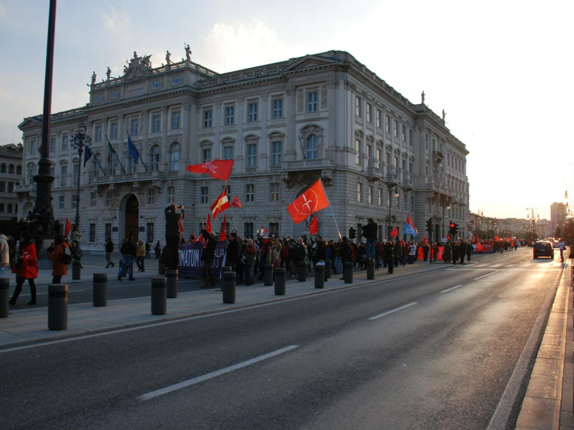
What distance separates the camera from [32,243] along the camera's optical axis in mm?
11843

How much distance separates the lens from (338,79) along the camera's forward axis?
44.4m

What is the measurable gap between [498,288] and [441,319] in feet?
27.1

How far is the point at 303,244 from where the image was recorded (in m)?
23.2

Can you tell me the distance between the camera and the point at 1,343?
7.78 meters

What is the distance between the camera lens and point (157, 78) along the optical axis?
55.4m

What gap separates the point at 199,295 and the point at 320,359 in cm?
842

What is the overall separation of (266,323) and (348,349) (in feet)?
9.17

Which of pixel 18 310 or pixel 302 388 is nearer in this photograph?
pixel 302 388

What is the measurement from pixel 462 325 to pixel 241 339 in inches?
190

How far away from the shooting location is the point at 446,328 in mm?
9707

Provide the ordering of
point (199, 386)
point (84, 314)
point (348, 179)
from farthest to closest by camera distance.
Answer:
point (348, 179) → point (84, 314) → point (199, 386)

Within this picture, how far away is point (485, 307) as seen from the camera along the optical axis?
12737 mm

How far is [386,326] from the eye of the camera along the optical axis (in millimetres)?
9897

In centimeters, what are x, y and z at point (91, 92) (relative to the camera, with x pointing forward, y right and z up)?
(6250, -2563, 1607)

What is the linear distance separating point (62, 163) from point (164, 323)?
64.4 metres

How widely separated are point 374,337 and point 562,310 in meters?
6.28

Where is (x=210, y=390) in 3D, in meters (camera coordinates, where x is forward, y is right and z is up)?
(5.57, -0.90, -2.06)

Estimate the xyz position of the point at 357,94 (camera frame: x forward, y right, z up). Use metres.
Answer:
(47.13, 6.99, 11.96)

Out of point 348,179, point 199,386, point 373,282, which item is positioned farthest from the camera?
point 348,179

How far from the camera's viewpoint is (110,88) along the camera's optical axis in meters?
60.1

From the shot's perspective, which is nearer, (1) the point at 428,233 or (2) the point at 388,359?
(2) the point at 388,359

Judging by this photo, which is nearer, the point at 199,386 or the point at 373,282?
the point at 199,386
